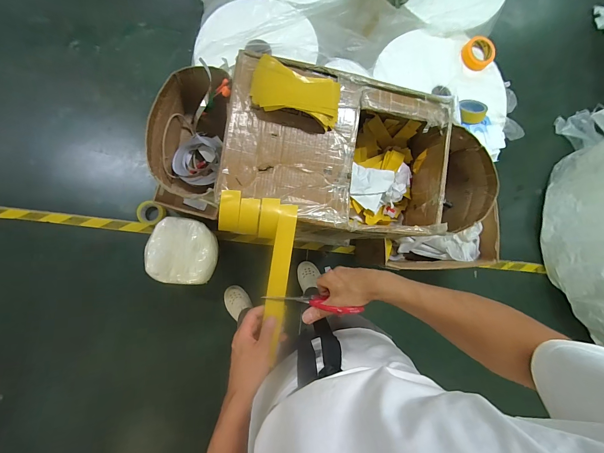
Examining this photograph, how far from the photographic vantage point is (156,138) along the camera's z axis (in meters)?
0.580

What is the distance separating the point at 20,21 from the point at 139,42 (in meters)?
0.526

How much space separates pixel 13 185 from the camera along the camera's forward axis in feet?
4.041

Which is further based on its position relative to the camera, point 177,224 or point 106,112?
point 106,112

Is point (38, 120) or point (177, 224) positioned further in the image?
point (38, 120)

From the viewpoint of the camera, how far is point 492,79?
1000 millimetres

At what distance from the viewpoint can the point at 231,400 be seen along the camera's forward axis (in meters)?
0.428

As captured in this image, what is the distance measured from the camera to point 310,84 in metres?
0.526

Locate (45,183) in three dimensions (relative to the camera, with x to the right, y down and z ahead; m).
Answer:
(-1.135, -0.191, 1.266)

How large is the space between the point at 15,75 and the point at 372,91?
1.653 meters

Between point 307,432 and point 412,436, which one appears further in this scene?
point 307,432

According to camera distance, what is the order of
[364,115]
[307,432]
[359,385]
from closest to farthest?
[307,432], [359,385], [364,115]

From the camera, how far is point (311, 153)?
1.877 feet

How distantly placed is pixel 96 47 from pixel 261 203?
1463mm

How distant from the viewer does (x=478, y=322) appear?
379 millimetres

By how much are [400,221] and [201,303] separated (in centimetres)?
106.5

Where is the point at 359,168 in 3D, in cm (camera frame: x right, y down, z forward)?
(13.7, -13.8, 68.6)

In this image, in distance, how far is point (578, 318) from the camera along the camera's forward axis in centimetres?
142.8

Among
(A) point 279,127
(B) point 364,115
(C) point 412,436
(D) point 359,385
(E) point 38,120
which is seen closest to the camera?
(C) point 412,436

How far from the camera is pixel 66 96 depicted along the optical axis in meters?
1.314

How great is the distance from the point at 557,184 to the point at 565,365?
5.345 feet

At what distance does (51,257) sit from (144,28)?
1172mm

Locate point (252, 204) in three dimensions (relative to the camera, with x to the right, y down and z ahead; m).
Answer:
(-0.093, -0.040, 0.531)
